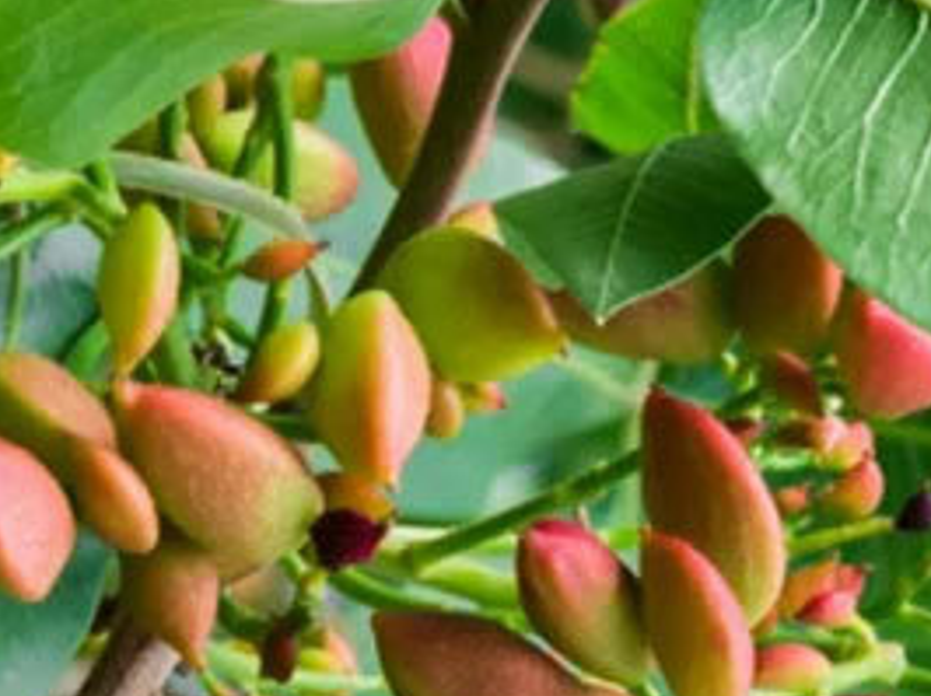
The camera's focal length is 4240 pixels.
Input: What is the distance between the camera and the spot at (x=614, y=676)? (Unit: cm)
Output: The spot at (x=614, y=676) sits about 35.2cm away.
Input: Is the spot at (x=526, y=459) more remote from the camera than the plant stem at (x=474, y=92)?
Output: Yes
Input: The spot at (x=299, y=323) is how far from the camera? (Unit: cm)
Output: Roughly 36.4cm from the viewpoint.
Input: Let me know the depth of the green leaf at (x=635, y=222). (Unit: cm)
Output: Around 35.5cm.
